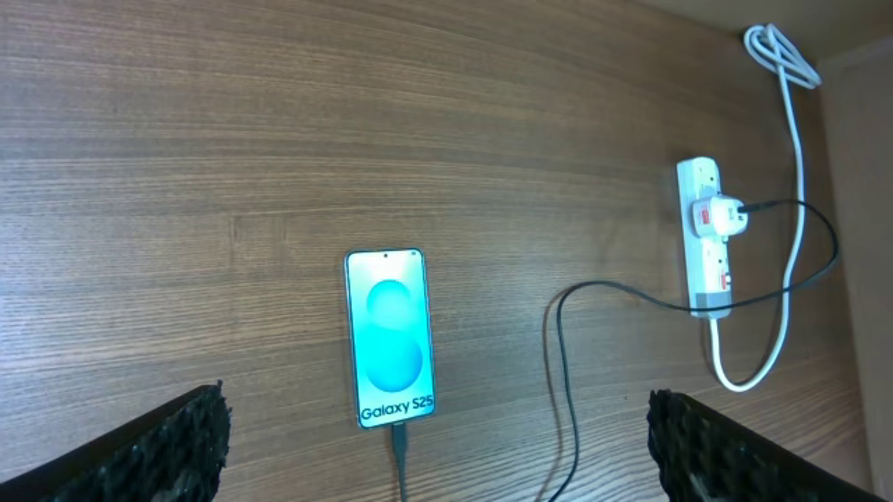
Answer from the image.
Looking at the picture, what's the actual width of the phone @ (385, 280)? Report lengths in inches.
2.7 inches
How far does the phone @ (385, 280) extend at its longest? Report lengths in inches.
5.6 inches
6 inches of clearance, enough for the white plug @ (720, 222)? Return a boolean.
true
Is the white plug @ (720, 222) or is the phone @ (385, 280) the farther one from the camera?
the white plug
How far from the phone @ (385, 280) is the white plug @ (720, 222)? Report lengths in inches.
16.2 inches
